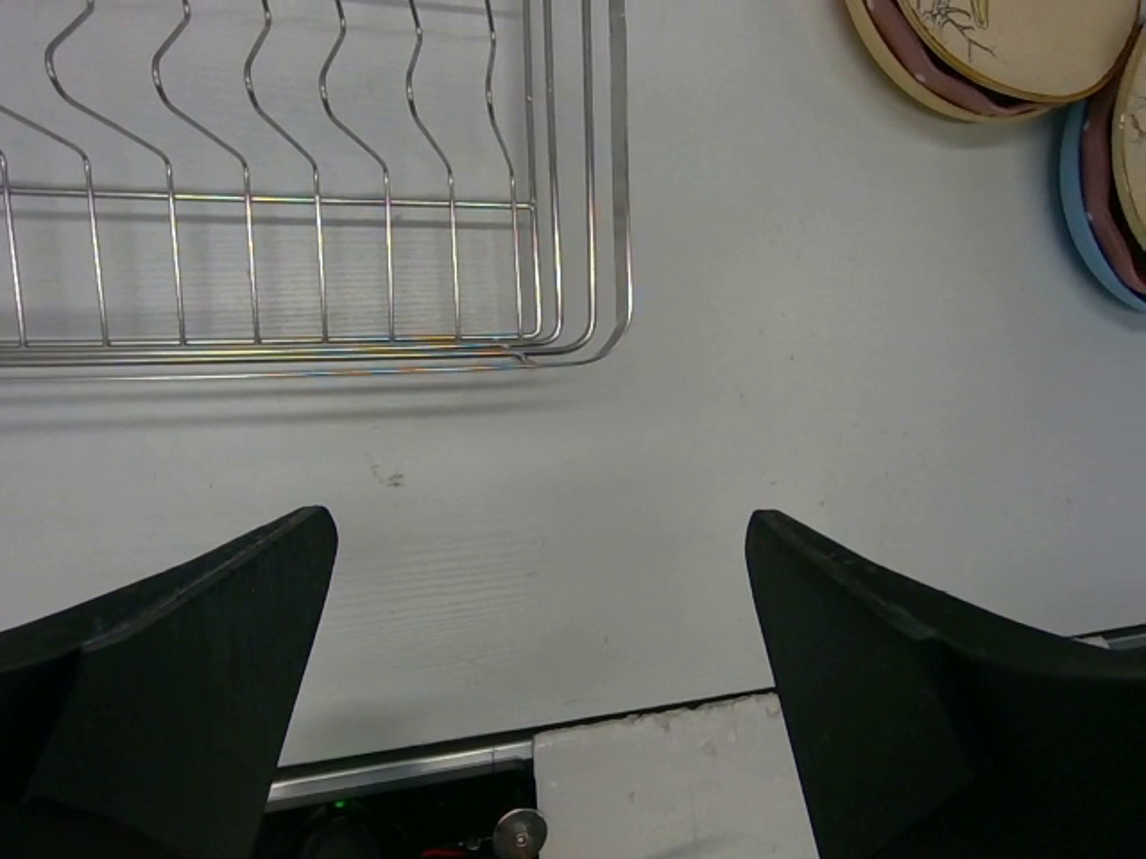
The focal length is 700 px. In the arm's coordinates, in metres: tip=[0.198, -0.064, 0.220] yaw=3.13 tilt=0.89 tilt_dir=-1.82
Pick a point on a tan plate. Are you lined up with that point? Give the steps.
Tan plate: at (1051, 52)
Going straight down, the gripper lands at: (434, 462)
Offset right in the picture: about 0.341 m
Offset up in the picture: about 0.234 m
Picture right, in the arm's axes = (cos(yaw), sin(yaw)) = (cos(3.13), sin(3.13)) = (-1.000, 0.012)
Picture up, in the arm's axes = (-sin(yaw), cos(yaw)) = (-0.012, -1.000)
Move = offset right * picture right + offset up * picture up = 0.341 * (-1.000, 0.012) + 0.234 * (-0.012, -1.000) = (-0.344, -0.230) m
Goal = tip + move = (0.198, -0.064) + (-0.344, -0.230) = (-0.146, -0.294) m
Length of the move = sqrt((-0.344)^2 + (-0.230)^2) = 0.414 m
Lined up (within 0.02 m)? 0.414 >= 0.02, so no
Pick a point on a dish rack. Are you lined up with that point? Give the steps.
Dish rack: at (253, 187)
Going straight down, the gripper lands at: (434, 462)
Offset right in the picture: about -0.085 m
Offset up in the picture: about 0.130 m
Picture right, in the arm's axes = (cos(yaw), sin(yaw)) = (cos(3.13), sin(3.13)) = (-1.000, 0.012)
Picture up, in the arm's axes = (-sin(yaw), cos(yaw)) = (-0.012, -1.000)
Move = offset right * picture right + offset up * picture up = -0.085 * (-1.000, 0.012) + 0.130 * (-0.012, -1.000) = (0.083, -0.131) m
Goal = tip + move = (0.198, -0.064) + (0.083, -0.131) = (0.281, -0.195) m
Length of the move = sqrt(0.083^2 + (-0.131)^2) = 0.155 m
Lined up (within 0.02 m)? 0.155 >= 0.02, so no
